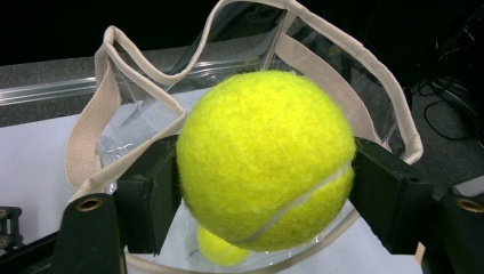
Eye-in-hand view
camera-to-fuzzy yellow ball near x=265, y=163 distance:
2.8 in.
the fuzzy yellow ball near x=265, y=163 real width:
2.3 in.
